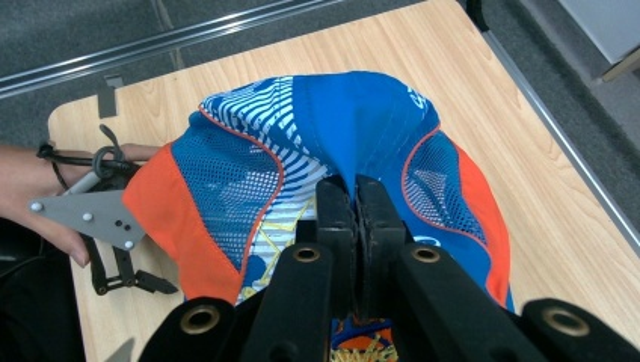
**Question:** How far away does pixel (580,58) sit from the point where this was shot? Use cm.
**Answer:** Relative to the camera, pixel (580,58) sits at a depth of 124.2 centimetres.

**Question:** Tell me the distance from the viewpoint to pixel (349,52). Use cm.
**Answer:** Pixel (349,52) lies at roughly 46.4 centimetres from the camera.

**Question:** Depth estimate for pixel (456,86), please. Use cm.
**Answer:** Seen from the camera, pixel (456,86) lies at a depth of 45.3 centimetres.

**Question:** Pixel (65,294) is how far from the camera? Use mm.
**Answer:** The estimated depth of pixel (65,294) from the camera is 405 millimetres.

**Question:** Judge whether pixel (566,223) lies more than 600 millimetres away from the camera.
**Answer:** no

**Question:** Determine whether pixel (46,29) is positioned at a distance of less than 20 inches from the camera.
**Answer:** no

